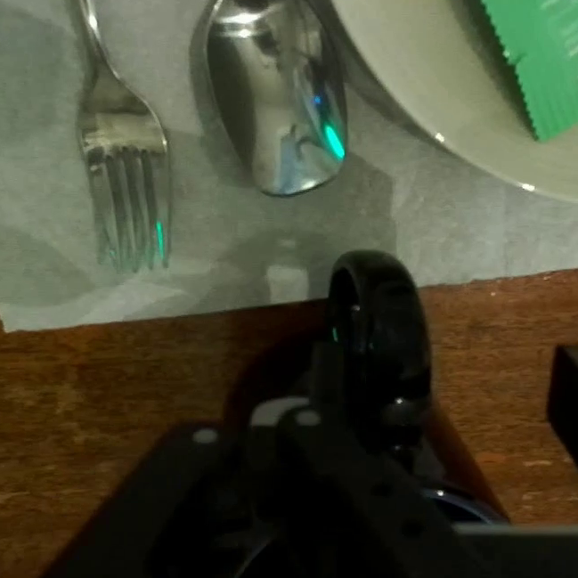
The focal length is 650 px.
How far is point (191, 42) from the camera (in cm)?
19.5
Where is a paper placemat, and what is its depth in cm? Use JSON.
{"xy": [412, 205], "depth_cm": 22.2}
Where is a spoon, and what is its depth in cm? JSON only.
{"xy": [270, 51], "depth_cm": 18.0}
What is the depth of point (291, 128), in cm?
18.4
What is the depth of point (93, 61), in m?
0.192
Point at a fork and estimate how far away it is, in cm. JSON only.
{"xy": [119, 125], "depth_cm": 19.6}
